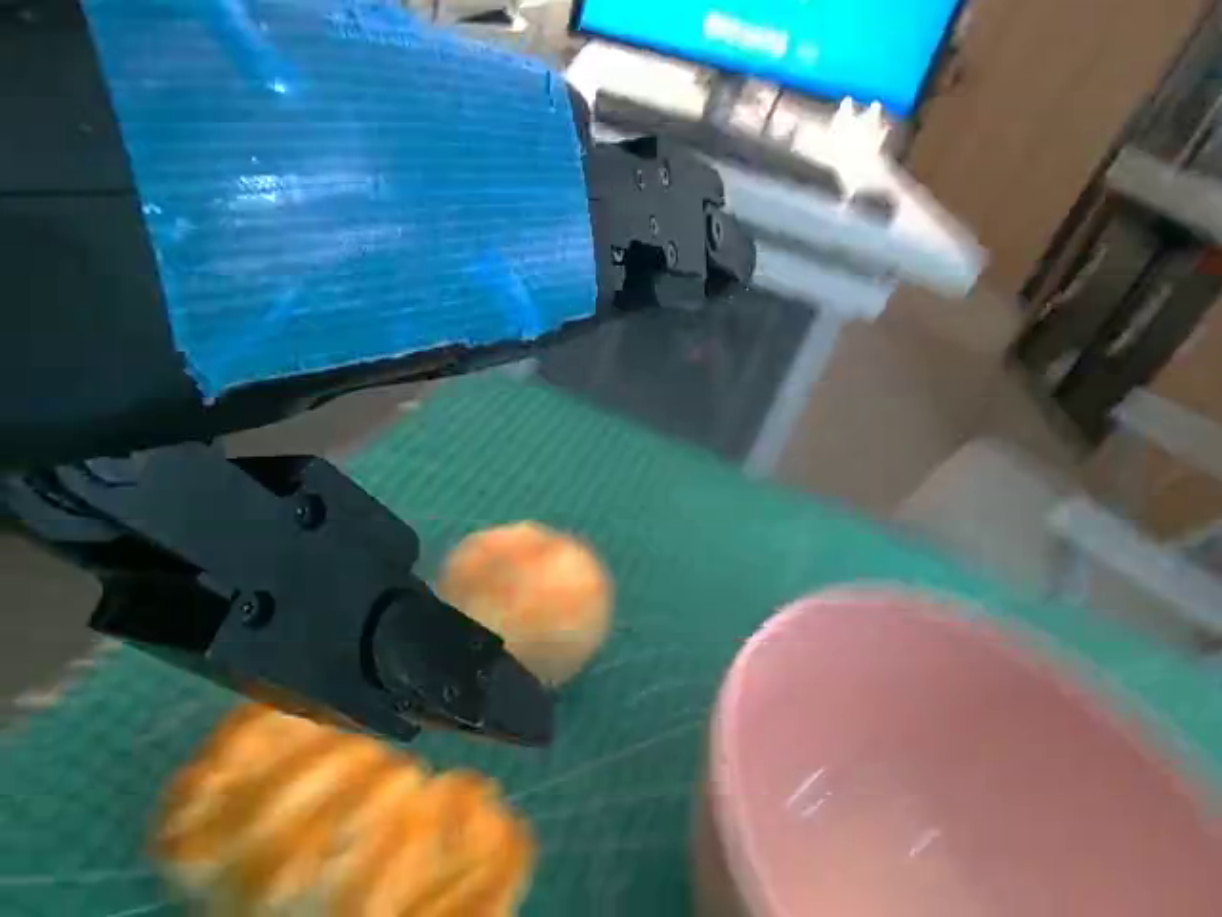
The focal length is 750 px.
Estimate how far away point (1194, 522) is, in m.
2.05
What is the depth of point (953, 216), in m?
3.80
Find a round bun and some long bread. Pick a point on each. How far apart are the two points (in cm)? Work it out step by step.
Round bun: pixel (531, 597), depth ~ 31.3 cm
Long bread: pixel (342, 843), depth ~ 21.6 cm
Gap across the image ~ 7.1 cm
Depth gap = 31.3 - 21.6 = 9.7 cm
Total distance = sqrt(gap across the image**2 + depth gap**2) = sqrt(7.1**2 + 9.7**2) = 12.0 cm
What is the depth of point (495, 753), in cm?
29.8
